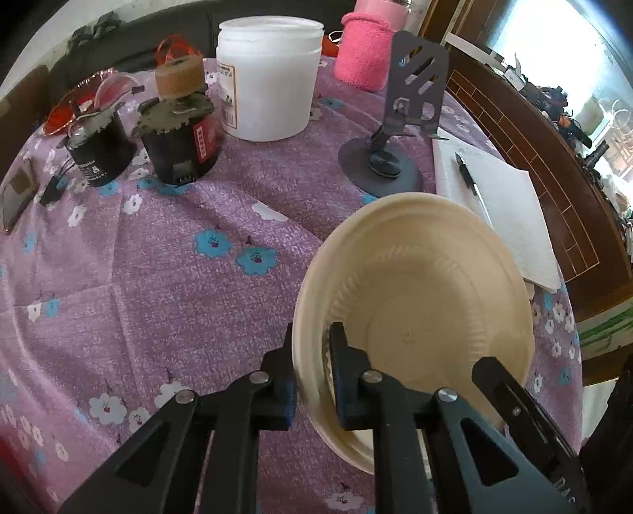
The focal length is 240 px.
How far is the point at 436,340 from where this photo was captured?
13.8cm

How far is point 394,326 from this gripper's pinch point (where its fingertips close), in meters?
0.048

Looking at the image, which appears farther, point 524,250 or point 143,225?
point 524,250

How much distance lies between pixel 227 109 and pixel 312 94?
0.074 metres

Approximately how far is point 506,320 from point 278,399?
0.464 feet

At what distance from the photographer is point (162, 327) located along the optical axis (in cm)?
11.8

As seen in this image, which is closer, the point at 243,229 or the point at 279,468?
the point at 279,468

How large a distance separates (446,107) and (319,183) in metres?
0.314

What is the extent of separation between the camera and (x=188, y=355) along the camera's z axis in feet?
0.378

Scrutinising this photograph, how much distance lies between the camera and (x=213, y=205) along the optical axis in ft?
0.503

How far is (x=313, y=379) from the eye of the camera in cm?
8.1

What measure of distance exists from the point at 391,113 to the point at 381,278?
0.378ft

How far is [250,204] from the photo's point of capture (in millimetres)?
157

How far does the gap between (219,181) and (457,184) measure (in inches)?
8.33

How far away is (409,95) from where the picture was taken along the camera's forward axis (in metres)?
0.131

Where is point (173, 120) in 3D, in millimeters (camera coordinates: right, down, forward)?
(-93, -96, 118)

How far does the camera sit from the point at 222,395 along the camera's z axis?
0.213 ft

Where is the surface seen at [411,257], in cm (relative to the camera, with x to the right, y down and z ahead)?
(5.9, -0.5, 14.1)

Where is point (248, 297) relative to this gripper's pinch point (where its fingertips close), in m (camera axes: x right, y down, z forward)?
(-0.038, -0.017, 0.003)

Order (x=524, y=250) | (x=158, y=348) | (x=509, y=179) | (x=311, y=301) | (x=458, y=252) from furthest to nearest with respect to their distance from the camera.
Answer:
1. (x=509, y=179)
2. (x=524, y=250)
3. (x=458, y=252)
4. (x=158, y=348)
5. (x=311, y=301)

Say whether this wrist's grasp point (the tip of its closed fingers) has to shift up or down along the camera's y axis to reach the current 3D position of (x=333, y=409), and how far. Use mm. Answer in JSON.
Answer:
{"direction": "down", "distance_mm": 21}

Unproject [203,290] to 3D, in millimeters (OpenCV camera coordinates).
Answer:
(-65, 14, 131)

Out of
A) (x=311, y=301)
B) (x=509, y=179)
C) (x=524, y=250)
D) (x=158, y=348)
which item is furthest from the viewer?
(x=509, y=179)

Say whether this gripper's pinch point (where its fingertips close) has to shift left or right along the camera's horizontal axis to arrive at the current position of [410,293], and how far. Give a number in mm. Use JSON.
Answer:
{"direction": "right", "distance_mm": 60}

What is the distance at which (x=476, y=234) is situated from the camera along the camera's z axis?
0.401ft

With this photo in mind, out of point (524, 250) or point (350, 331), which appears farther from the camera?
point (524, 250)

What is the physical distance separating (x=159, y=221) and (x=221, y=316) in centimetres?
8.4
